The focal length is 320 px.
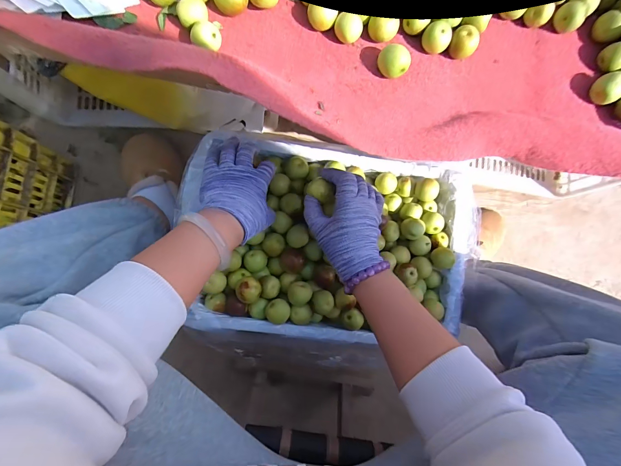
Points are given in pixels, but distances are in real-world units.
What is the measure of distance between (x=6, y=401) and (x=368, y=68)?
0.417m

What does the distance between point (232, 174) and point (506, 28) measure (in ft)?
1.292

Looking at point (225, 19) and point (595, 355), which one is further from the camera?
point (225, 19)

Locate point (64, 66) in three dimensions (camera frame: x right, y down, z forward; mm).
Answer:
(-343, -233, 441)

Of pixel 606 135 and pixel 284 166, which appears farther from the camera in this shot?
pixel 284 166

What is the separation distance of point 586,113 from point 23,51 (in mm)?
657

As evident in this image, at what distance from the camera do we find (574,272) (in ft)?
2.439

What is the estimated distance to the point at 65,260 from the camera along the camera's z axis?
1.132ft

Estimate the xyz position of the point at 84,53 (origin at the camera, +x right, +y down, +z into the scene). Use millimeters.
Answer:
(-214, -169, 299)

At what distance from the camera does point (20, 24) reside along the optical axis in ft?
0.966

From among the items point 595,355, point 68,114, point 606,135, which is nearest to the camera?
point 595,355

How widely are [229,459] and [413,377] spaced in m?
0.198

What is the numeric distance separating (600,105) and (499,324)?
30.4 cm

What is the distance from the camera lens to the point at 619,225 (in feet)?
2.501

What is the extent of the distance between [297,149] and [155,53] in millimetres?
226

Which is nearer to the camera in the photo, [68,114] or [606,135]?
[606,135]

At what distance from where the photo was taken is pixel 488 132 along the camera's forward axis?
355 mm

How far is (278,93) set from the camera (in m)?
0.335

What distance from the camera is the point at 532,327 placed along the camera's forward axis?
40.6 centimetres

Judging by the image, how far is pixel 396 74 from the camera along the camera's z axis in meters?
0.359

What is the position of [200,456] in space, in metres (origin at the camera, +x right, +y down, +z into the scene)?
(-0.104, 0.211, 0.299)

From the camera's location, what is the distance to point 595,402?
30.4 centimetres

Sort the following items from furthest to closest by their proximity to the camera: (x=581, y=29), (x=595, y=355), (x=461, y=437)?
(x=581, y=29) > (x=595, y=355) > (x=461, y=437)
